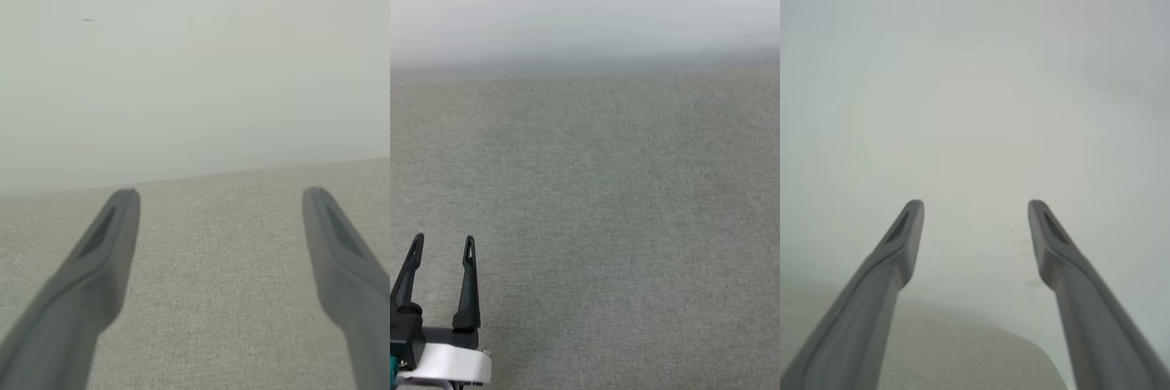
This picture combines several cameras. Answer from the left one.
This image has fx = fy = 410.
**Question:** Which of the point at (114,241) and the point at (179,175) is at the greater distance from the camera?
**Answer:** point at (179,175)

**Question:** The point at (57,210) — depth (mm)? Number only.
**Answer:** 431

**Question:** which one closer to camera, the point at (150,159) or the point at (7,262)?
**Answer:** point at (7,262)

